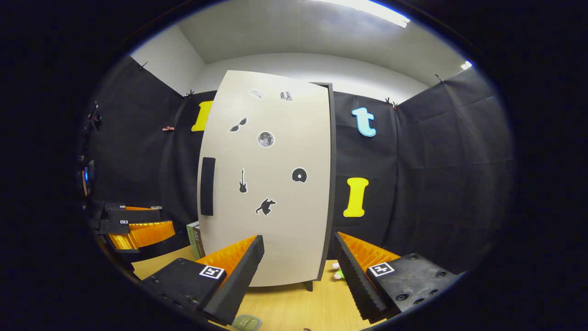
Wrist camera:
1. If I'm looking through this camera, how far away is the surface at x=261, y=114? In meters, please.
roughly 0.354 meters
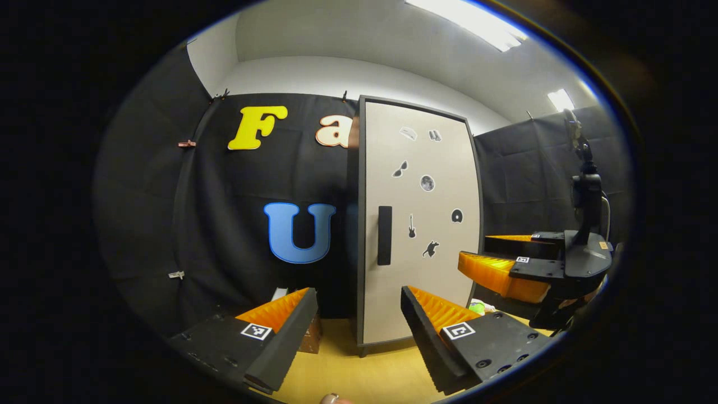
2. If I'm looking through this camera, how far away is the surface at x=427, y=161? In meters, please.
roughly 0.449 meters
